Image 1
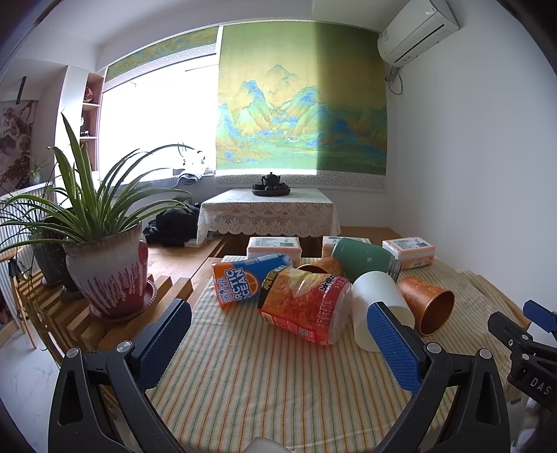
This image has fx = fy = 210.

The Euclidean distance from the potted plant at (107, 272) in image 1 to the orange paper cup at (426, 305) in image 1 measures 17 inches.
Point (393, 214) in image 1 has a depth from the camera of 67 inches.
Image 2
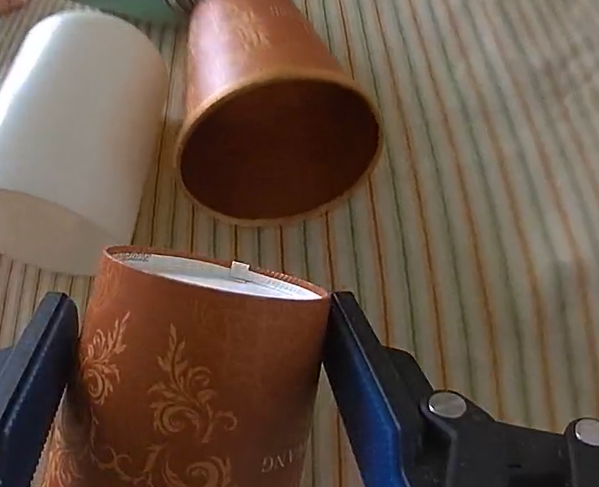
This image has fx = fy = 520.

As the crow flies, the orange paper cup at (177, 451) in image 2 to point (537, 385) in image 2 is 5 inches.
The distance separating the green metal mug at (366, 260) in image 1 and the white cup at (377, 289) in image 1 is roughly 4 inches.
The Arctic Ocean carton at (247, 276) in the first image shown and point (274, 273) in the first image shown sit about 2 inches from each other.
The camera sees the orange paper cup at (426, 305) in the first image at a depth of 8 inches.
